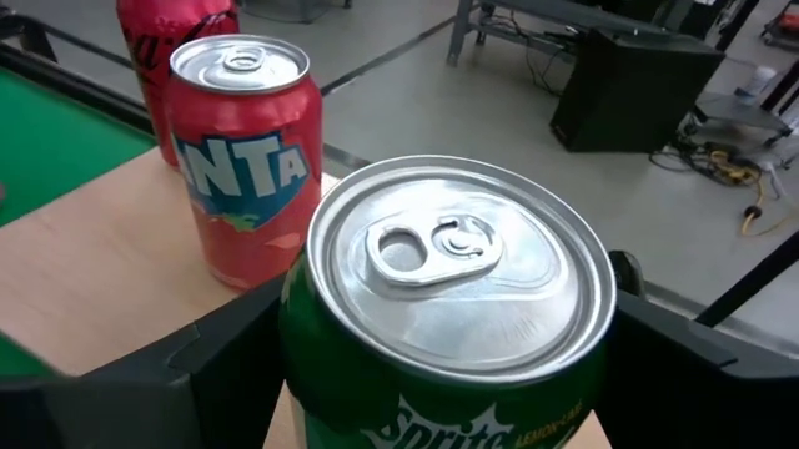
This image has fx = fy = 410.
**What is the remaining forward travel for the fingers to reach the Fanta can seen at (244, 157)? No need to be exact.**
The Fanta can seen at (244, 157) is 6 cm ahead.

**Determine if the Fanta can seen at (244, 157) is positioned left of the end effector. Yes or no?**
yes

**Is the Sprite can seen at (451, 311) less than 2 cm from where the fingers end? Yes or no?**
no

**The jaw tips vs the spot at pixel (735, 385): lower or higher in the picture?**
In the picture, the jaw tips appear higher than the spot at pixel (735, 385).

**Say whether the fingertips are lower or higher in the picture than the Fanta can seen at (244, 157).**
In the picture, the fingertips appear lower than the Fanta can seen at (244, 157).

